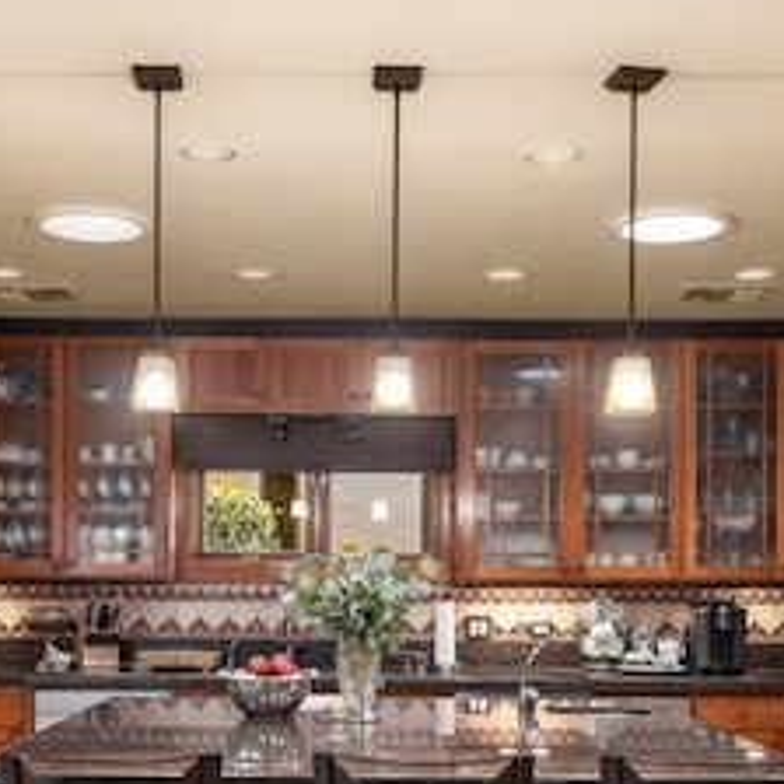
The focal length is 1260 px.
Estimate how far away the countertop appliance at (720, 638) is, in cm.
593.4
